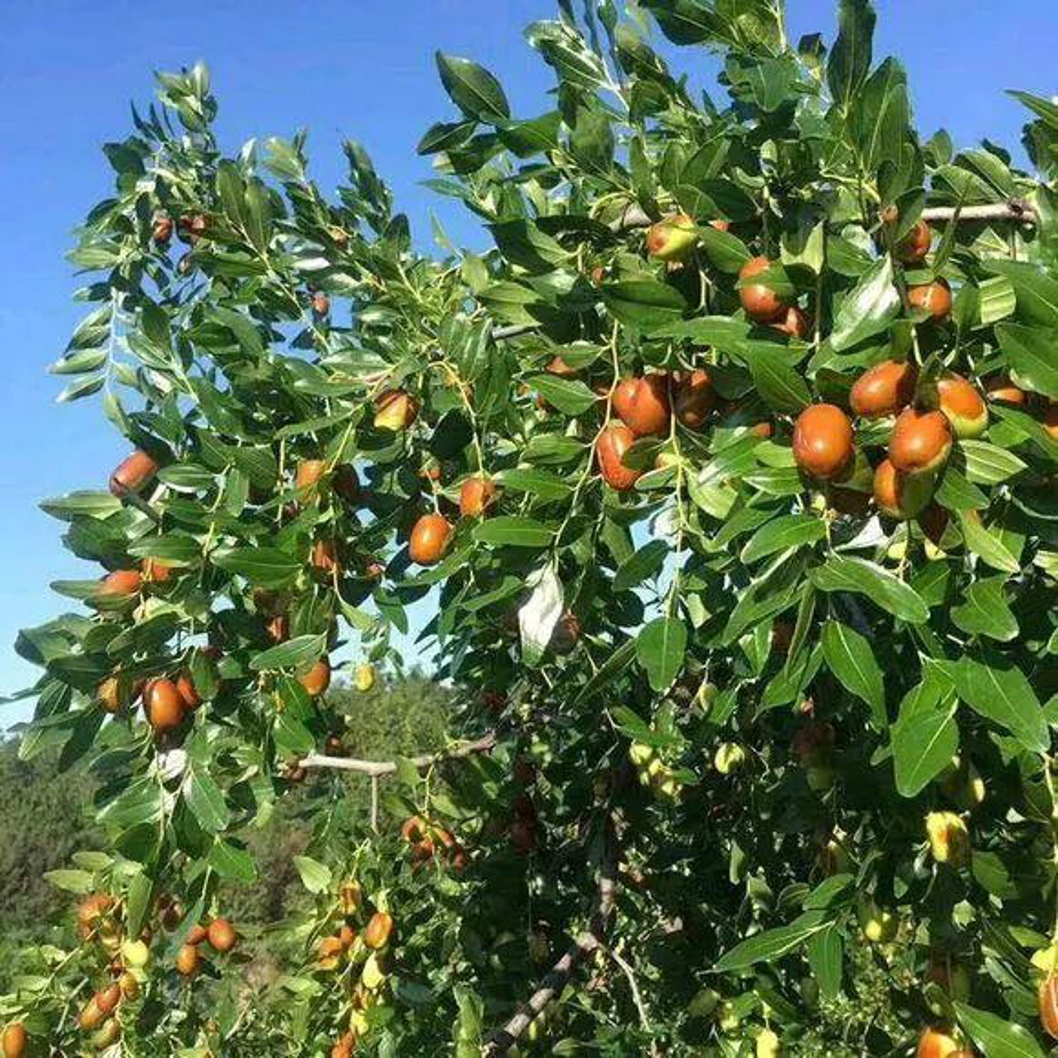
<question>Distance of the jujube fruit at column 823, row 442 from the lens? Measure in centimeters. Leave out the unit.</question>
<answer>68.3</answer>
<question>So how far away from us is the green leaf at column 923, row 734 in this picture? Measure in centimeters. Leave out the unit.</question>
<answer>68.1</answer>
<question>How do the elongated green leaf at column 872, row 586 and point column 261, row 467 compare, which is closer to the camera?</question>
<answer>elongated green leaf at column 872, row 586</answer>
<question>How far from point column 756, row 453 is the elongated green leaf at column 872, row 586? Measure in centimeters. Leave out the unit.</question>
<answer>9.1</answer>
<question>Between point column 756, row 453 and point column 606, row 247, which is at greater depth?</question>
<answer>point column 606, row 247</answer>
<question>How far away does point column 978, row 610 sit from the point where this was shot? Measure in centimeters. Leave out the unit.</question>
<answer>68.7</answer>
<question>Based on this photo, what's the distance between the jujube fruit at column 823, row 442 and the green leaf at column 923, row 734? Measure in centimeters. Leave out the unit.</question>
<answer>12.9</answer>
